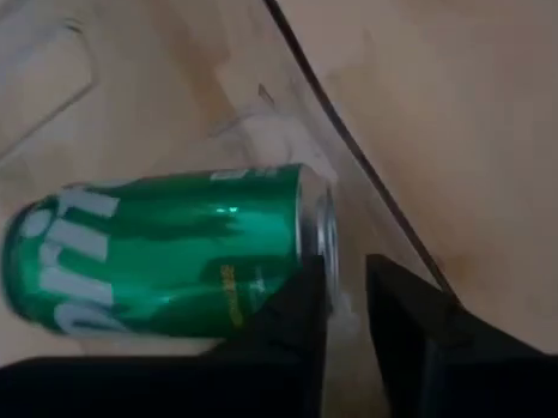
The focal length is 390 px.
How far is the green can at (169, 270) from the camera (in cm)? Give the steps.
Real size: about 5.6 cm
Edge pixels: (162, 176), (175, 336)
Apparent size = sqrt((175 - 162)^2 + (336 - 176)^2) = 161 px
Distance = focal length * real size / apparent size = 390 * 5.6 / 161 = 13.6 cm
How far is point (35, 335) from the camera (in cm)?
21.1
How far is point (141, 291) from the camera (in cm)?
12.5
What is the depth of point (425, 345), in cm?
6.4
